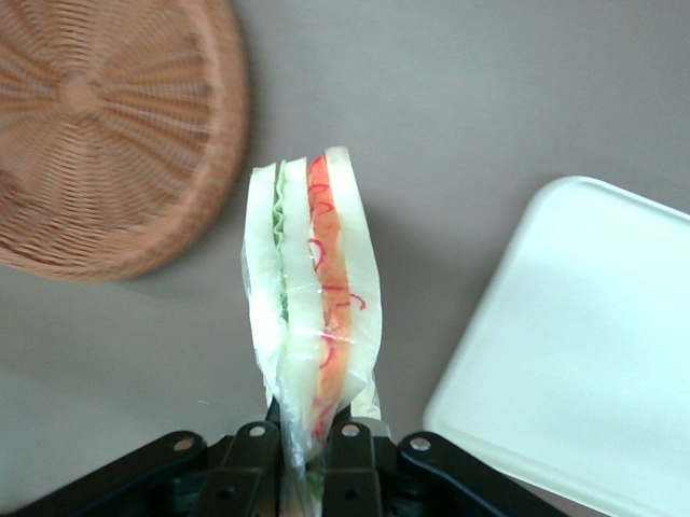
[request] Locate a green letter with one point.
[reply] The camera can't see the green letter from here.
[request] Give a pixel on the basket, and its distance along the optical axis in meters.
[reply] (109,129), 0.347 metres
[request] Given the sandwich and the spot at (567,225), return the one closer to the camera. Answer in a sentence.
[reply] That's the sandwich.
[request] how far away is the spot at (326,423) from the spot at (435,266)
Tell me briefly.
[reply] Best guess: 0.251 metres.
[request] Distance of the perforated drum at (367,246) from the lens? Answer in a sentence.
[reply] I can't see the perforated drum here.
